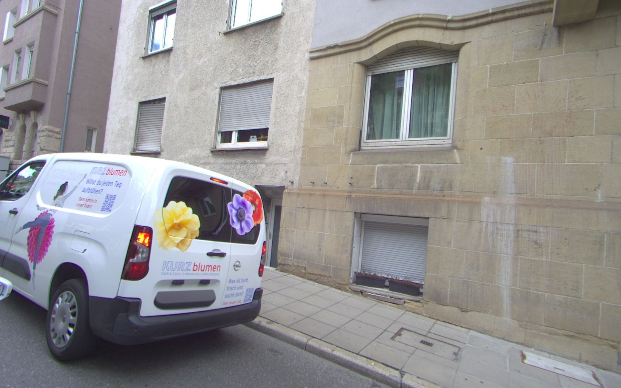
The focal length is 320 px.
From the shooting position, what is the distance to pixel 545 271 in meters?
4.66

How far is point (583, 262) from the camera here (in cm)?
445

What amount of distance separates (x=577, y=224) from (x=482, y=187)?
1330 millimetres

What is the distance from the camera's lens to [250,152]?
26.0 ft

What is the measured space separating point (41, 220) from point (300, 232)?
4.45 m

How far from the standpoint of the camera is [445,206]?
544cm

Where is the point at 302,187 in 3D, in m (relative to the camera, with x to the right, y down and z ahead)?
(-0.22, -0.33, 7.05)

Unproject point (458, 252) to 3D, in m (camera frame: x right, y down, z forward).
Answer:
(2.42, 0.79, 5.27)

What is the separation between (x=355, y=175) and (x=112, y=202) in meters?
4.52

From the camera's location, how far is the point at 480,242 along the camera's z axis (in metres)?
5.12

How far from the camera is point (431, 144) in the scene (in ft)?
19.7

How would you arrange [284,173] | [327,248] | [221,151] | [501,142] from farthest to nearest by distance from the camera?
[221,151] → [284,173] → [327,248] → [501,142]

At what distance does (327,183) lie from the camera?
263 inches

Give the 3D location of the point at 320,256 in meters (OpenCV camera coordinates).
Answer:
(0.18, 1.06, 6.57)

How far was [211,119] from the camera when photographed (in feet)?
28.8

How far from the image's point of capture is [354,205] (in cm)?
631

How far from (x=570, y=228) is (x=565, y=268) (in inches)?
21.7

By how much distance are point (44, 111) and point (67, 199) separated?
15.6m

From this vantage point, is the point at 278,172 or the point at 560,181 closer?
the point at 560,181

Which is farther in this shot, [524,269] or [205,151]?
[205,151]

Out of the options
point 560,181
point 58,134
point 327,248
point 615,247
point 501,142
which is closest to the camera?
point 615,247

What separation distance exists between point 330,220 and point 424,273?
2.02 meters

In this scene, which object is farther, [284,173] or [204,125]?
[204,125]
